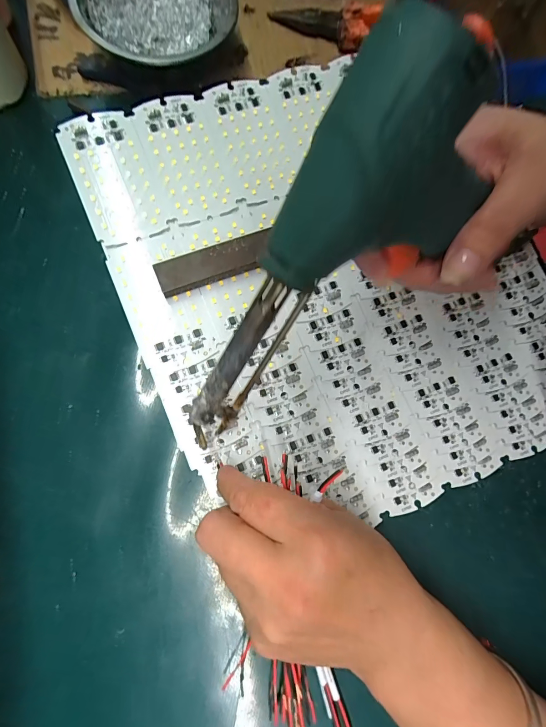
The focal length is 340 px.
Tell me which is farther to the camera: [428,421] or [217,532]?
[428,421]

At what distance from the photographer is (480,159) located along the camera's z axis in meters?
0.165

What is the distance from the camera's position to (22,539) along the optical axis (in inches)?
7.97

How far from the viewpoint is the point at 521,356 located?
263 mm

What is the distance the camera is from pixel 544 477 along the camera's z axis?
0.803ft

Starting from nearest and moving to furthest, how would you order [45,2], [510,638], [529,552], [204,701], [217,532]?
[217,532]
[204,701]
[510,638]
[529,552]
[45,2]

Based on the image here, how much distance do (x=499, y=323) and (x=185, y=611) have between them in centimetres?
29.8

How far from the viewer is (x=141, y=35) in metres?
0.324

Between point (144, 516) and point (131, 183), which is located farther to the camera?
point (131, 183)

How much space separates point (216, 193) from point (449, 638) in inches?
11.64

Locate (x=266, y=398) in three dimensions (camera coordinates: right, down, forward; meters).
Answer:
(-0.004, 0.026, 0.227)

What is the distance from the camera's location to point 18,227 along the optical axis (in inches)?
10.88

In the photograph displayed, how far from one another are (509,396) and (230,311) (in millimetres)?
212

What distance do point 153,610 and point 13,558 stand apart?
0.302 ft

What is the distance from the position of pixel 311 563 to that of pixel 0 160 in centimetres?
37.5

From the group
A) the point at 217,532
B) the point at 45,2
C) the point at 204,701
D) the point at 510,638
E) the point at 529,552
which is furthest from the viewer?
the point at 45,2

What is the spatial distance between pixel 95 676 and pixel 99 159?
32.0cm

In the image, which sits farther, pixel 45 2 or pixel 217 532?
pixel 45 2

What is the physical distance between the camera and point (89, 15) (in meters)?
0.300

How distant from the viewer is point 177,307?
23.0 cm

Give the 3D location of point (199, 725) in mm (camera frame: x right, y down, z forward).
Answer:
(-43, 215, 180)

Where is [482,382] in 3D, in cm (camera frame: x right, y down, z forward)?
(15.4, 1.7, 25.4)

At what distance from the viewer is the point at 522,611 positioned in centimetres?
21.3
